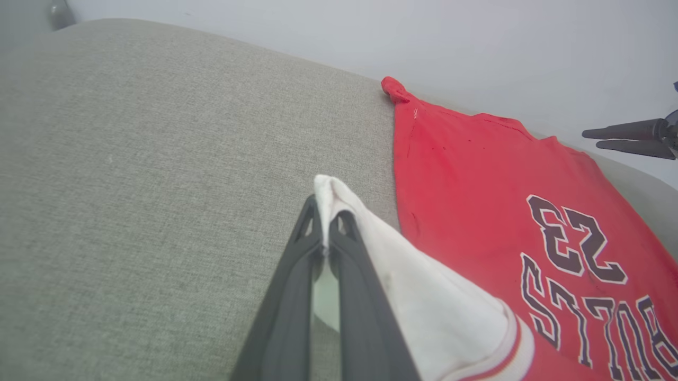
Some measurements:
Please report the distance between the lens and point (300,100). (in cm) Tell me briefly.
In camera coordinates, point (300,100) has a depth of 27.9 centimetres.
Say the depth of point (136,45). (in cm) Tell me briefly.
The estimated depth of point (136,45) from the camera is 28.3 centimetres.
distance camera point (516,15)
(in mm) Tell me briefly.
The distance between the lens and point (516,15) is 456 millimetres.
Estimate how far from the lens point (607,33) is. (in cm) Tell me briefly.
Measured from the camera, point (607,33) is 45.4 centimetres away.
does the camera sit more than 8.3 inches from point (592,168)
Yes
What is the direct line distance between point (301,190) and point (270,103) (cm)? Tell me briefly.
Point (301,190) and point (270,103) sit about 11.3 centimetres from each other.
